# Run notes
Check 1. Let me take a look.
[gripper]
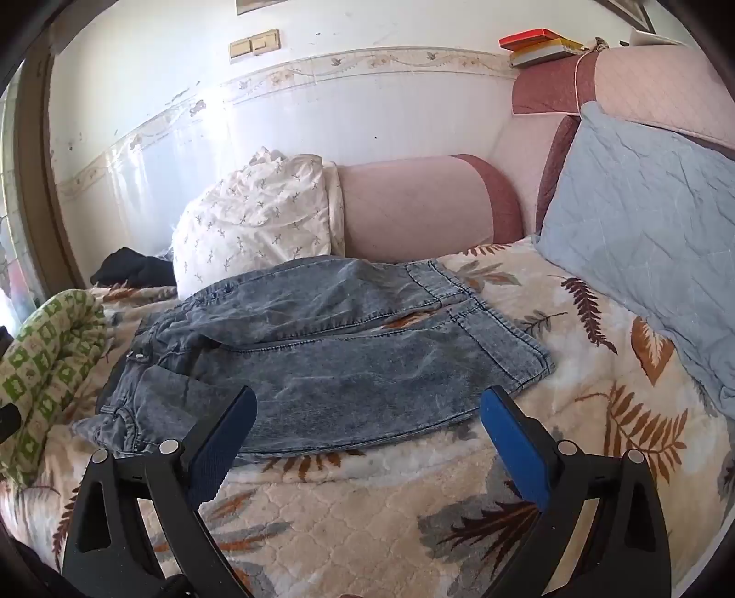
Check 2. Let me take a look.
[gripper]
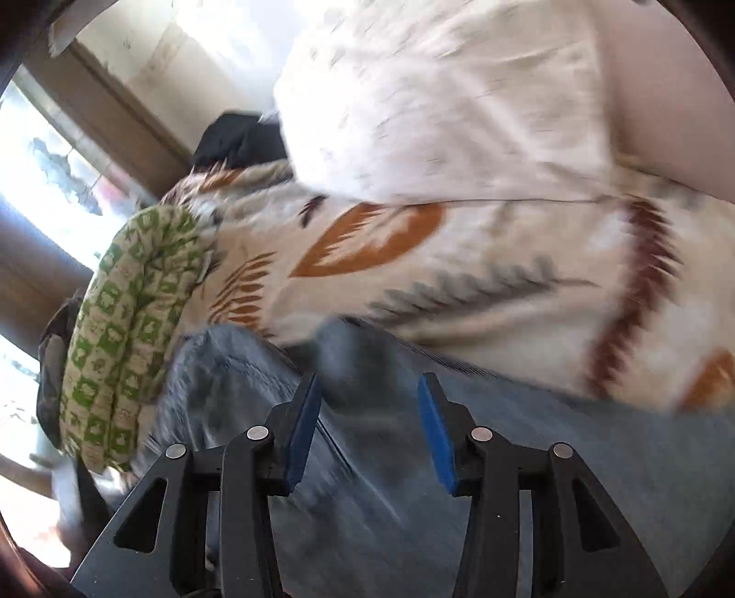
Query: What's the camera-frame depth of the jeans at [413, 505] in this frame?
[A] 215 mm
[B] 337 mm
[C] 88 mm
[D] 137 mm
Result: D
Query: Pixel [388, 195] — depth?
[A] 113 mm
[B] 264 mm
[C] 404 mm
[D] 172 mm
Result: B
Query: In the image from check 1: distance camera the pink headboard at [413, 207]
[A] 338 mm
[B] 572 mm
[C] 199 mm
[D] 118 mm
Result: B
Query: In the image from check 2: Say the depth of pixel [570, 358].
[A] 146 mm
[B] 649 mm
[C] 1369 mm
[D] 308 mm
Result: A
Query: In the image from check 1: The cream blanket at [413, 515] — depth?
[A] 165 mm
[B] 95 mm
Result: A
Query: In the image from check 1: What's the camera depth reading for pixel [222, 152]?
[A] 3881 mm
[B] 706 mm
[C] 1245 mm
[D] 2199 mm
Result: B
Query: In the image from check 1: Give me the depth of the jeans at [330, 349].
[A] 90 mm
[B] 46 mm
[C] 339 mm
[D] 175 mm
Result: C
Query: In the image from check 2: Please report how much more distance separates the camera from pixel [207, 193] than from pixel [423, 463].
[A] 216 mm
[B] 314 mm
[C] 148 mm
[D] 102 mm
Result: B
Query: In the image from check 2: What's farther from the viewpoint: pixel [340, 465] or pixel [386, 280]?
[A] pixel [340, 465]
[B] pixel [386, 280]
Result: B
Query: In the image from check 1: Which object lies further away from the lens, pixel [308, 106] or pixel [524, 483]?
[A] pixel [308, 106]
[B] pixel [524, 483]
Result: A
